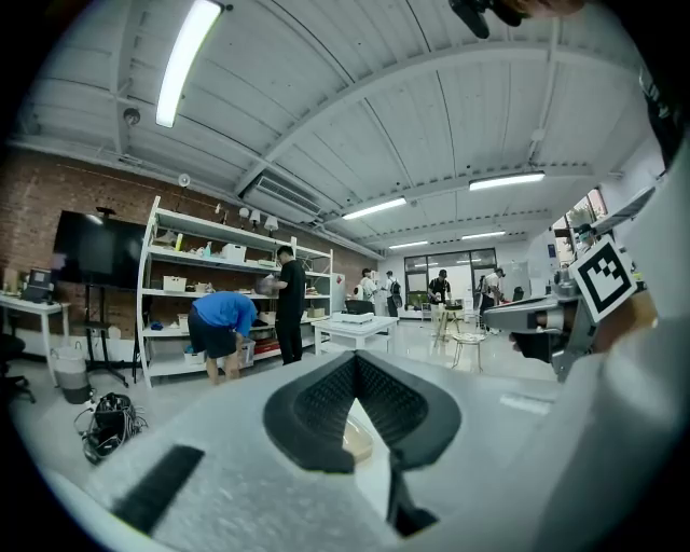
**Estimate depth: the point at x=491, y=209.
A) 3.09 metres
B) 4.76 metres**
A

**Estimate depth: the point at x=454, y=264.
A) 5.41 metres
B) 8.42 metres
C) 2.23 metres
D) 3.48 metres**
A

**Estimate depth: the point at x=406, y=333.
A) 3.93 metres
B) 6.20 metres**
A

